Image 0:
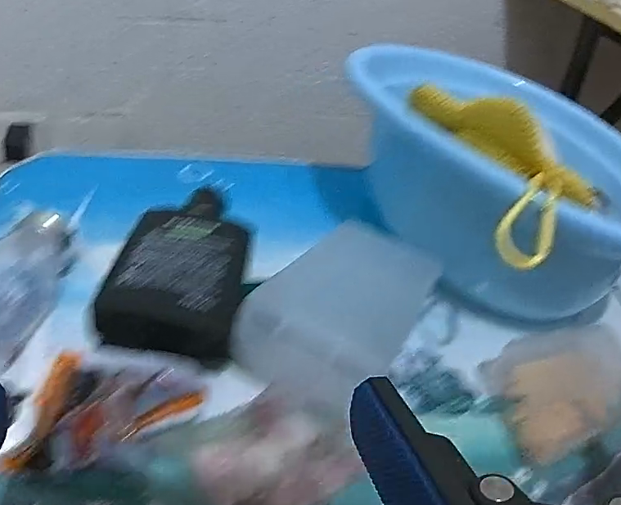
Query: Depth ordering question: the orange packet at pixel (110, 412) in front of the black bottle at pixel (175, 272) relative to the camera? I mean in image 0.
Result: Yep
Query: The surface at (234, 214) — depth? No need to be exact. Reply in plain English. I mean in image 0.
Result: About 31 cm.
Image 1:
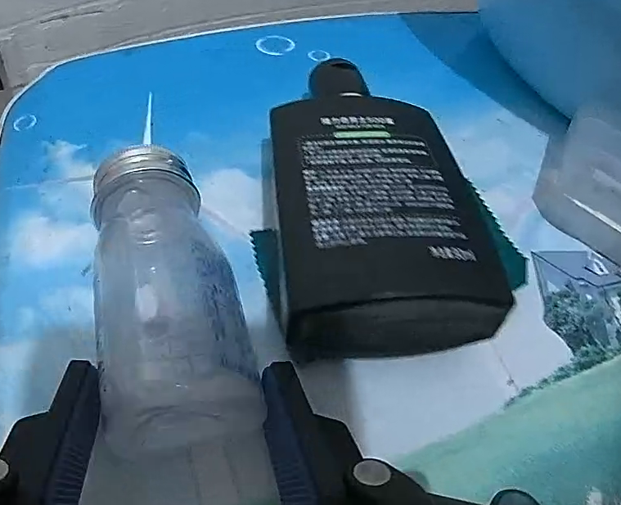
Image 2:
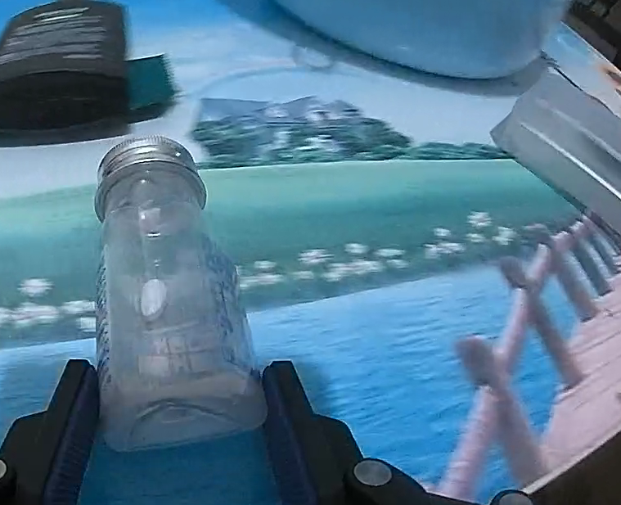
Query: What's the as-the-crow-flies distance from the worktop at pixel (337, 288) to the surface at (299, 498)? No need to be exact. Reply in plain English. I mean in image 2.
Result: Estimated: 8 cm.
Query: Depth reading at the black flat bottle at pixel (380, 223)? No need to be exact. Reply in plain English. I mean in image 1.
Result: It's roughly 13 cm from the lens.
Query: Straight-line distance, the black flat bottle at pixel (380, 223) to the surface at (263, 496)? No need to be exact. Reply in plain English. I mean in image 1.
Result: Around 7 cm.
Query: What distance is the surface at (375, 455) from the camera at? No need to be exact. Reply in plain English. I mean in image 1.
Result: 12 cm, roughly.
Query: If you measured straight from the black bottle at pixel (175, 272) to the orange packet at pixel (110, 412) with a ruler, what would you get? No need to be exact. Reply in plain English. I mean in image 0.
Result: About 8 cm apart.
